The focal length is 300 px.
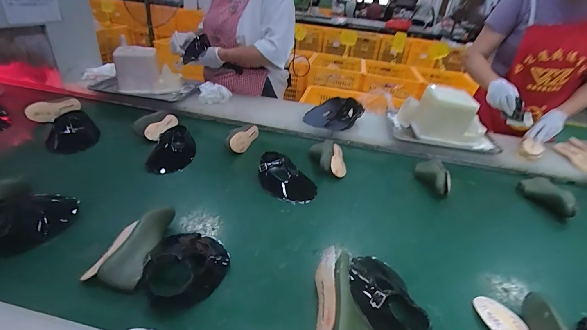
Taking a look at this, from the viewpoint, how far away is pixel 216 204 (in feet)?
2.582

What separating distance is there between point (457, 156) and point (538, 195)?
264 mm

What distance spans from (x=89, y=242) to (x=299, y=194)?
1.585ft

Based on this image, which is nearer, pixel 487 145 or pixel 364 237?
pixel 364 237

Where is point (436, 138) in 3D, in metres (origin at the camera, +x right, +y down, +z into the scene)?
(0.515, -0.095, 1.084)

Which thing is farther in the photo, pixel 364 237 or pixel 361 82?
pixel 361 82

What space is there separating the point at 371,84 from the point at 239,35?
4.308 ft

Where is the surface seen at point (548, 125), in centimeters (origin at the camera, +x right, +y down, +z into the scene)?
(95.8, -15.0, 113.2)

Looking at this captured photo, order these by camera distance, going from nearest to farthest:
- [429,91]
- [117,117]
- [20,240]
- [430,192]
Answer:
[20,240], [430,192], [429,91], [117,117]

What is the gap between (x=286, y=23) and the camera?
1.154 m

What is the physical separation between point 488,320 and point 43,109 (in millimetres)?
1406

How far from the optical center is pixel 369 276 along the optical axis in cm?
52.2

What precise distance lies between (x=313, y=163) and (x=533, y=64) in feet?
3.083

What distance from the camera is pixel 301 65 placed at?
208.5 centimetres

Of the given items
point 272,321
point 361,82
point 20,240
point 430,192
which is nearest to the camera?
point 272,321

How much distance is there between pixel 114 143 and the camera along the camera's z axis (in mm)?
1005

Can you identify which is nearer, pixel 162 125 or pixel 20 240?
pixel 20 240

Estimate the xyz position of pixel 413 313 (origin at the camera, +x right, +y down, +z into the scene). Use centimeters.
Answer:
(19.4, 24.1, 48.9)

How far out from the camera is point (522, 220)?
0.853m

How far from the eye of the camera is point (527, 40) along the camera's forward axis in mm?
1110

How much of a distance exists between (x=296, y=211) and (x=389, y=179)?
1.132ft

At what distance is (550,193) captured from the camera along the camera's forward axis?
2.857ft

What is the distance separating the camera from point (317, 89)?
1858 mm
